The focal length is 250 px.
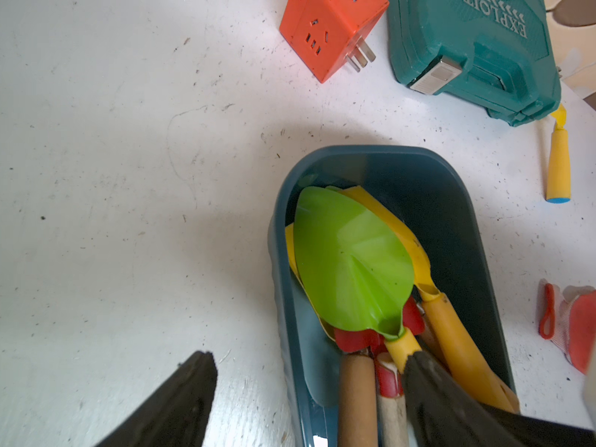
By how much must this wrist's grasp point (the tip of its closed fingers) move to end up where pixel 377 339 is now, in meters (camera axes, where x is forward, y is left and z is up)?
(0.059, -0.045, -0.018)

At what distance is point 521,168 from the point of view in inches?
13.62

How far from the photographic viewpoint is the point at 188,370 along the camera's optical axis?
82 mm

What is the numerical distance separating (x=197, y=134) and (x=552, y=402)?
477 millimetres

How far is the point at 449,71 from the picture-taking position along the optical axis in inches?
9.82

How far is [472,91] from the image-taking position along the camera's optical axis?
28.2cm

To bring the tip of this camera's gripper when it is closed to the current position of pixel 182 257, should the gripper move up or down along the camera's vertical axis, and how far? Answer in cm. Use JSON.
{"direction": "up", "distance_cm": 2.8}

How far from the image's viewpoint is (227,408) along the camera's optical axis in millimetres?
167

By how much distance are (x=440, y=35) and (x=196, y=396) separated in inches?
12.50

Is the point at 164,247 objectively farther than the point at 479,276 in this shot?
No

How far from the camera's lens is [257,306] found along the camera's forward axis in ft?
0.61

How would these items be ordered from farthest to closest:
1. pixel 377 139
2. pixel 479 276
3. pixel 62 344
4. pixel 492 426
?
1. pixel 377 139
2. pixel 479 276
3. pixel 62 344
4. pixel 492 426

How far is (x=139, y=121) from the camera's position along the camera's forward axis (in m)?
0.18

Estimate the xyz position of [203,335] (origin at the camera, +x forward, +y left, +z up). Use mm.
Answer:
(169, 62, -69)

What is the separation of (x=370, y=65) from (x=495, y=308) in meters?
0.25

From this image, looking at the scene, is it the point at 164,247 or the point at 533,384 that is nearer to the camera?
the point at 164,247

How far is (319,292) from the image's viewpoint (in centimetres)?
15.7

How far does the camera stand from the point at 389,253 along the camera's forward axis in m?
0.16

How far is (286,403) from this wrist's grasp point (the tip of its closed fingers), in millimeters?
112

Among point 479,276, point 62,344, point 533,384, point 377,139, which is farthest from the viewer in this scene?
point 533,384

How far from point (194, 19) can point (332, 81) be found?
0.13 meters

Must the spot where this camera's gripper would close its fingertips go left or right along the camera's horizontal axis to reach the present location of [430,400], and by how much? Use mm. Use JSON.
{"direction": "right", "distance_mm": 36}

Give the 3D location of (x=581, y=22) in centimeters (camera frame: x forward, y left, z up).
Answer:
(40.1, -48.8, 32.4)

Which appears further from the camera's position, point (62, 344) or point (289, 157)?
point (289, 157)

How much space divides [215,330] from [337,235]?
0.336 feet

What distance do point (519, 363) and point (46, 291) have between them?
1.429ft

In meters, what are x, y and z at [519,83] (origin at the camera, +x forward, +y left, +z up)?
(0.295, -0.276, 0.163)
